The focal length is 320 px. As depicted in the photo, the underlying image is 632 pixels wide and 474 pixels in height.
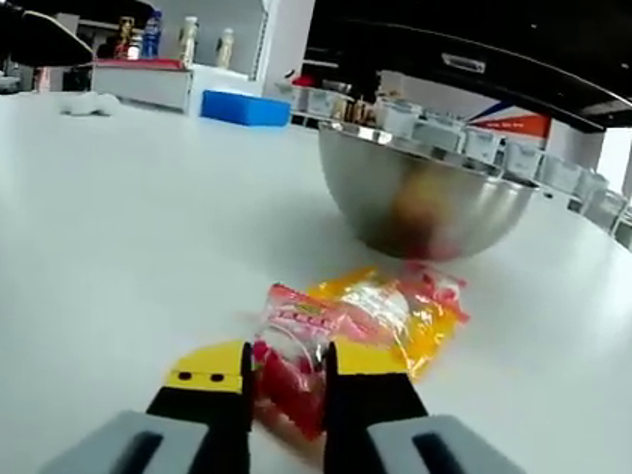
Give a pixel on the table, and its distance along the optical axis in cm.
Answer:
(86, 233), 17.1 cm

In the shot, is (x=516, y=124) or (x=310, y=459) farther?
(x=516, y=124)

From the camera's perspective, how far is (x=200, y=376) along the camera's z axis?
0.078 m

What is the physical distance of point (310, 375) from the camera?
10.1cm

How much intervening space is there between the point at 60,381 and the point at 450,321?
7.25 inches

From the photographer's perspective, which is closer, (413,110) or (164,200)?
(164,200)

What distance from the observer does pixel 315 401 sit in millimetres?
94

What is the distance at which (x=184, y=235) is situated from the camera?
0.210 meters

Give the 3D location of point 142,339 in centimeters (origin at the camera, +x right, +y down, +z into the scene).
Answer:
(-7.2, 4.7, 11.7)

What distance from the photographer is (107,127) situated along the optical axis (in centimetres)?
49.4

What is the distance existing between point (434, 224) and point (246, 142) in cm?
51.1

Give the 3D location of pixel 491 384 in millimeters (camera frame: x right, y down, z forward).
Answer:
(93, 80, 135)

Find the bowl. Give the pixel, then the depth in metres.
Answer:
[425,196], 0.178 metres

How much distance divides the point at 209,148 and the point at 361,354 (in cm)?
47.5

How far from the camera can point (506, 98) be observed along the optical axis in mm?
6154

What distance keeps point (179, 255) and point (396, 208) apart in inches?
5.44

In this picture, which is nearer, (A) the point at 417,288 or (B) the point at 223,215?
(A) the point at 417,288

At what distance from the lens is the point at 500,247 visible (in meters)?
0.342

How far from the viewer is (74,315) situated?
0.364 feet
